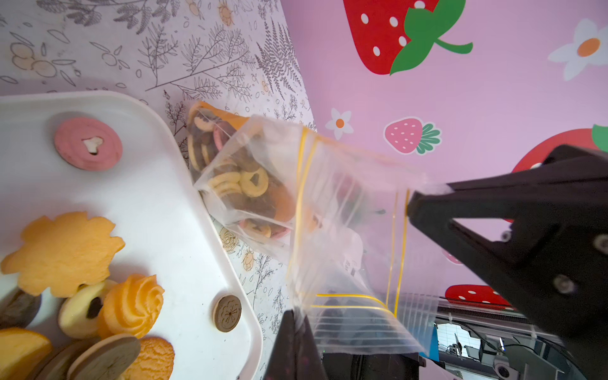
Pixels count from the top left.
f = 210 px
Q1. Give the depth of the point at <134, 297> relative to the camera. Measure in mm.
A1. ~131 millimetres.

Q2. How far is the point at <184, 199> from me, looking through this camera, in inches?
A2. ~7 inches.

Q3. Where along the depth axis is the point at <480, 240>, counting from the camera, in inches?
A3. ~4 inches.

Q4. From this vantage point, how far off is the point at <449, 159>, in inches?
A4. ~16 inches.

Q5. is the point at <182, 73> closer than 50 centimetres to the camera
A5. Yep.

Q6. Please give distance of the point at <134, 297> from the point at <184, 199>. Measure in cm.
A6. ~8 centimetres.

